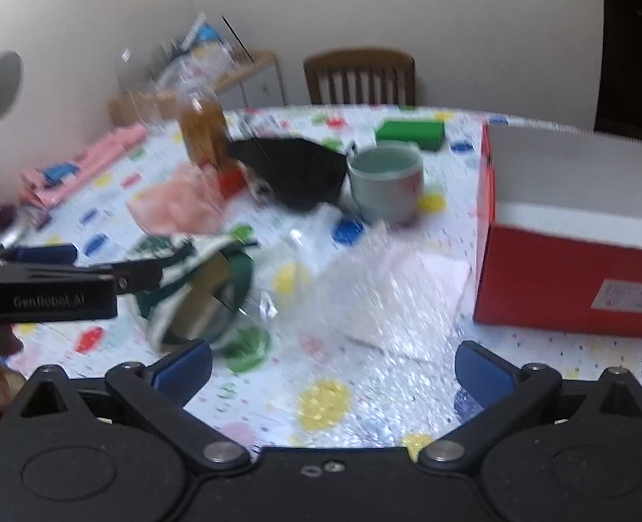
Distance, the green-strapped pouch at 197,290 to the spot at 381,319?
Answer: Around 6.4 in
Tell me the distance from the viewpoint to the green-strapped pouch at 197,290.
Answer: Around 12.6 in
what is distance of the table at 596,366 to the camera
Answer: Around 9.3 in
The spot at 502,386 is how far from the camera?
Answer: Around 4.0 in
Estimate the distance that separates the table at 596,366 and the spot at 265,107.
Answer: Around 52.1 in
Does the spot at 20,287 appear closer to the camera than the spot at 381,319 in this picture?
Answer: Yes
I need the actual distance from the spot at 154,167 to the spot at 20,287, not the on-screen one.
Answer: Around 24.9 in
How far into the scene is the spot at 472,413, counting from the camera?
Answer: Around 9.6 in
